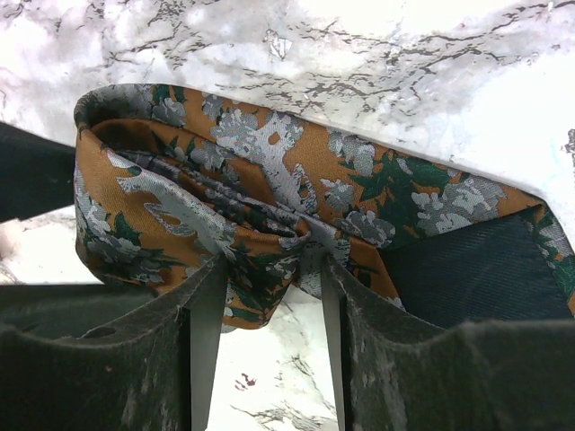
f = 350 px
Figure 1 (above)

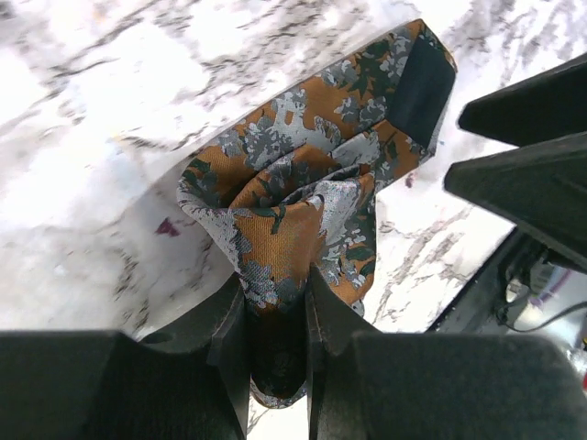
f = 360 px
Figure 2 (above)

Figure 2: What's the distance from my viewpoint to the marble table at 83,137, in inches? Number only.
4.6

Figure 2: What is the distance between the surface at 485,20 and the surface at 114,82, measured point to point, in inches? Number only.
9.0

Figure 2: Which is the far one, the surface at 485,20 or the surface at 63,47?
surface at 485,20

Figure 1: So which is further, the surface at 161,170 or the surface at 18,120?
surface at 18,120

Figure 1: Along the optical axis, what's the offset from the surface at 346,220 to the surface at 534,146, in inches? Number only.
-1.2

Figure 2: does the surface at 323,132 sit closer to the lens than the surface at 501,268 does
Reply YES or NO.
YES

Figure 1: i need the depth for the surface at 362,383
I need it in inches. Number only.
2.6

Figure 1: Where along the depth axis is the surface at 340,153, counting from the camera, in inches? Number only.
4.9

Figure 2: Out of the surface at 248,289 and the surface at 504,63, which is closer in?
surface at 248,289

